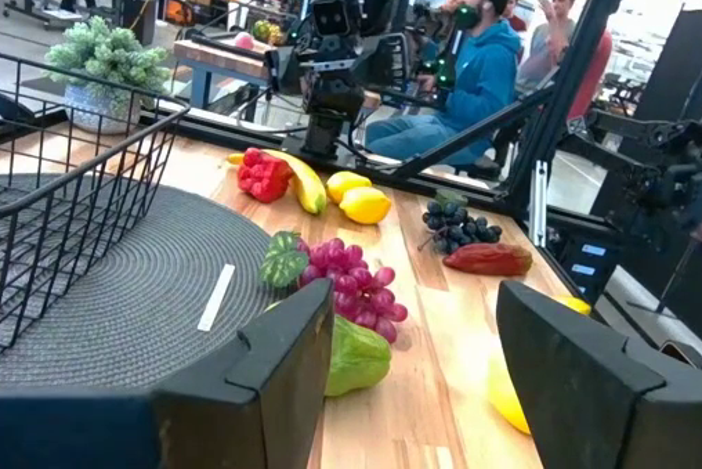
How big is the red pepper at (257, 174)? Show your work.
Actual size ~ 6.7 cm
Edge pixels: (239, 166), (287, 187)
Apparent size = sqrt((287 - 239)**2 + (187 - 166)**2) = 52 px
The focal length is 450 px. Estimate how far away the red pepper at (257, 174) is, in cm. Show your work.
Distance from the camera = focal length * actual size / apparent size = 450 * 6.7 / 52 = 58.0 cm
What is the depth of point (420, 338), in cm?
41.0
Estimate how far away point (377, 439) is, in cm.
29.6
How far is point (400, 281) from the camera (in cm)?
49.5
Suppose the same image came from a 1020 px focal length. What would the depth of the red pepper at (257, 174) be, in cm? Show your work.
Distance from the camera = focal length * actual size / apparent size = 1020 * 6.7 / 52 = 131.4 cm
